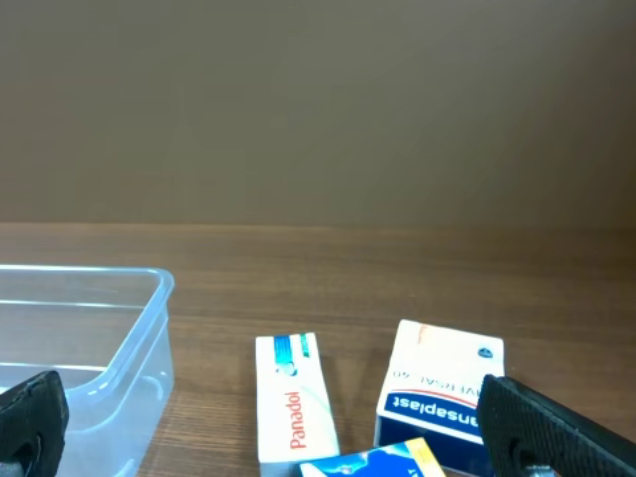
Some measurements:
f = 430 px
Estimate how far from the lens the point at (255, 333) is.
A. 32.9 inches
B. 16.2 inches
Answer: B
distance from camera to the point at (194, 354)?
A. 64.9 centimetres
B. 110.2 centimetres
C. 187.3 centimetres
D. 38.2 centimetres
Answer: D
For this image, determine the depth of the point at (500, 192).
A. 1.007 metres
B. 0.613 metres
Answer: B
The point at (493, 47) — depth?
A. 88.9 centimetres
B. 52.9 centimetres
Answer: B
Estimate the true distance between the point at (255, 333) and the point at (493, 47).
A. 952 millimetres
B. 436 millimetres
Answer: B
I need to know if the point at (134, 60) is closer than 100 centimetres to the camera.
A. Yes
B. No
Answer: A
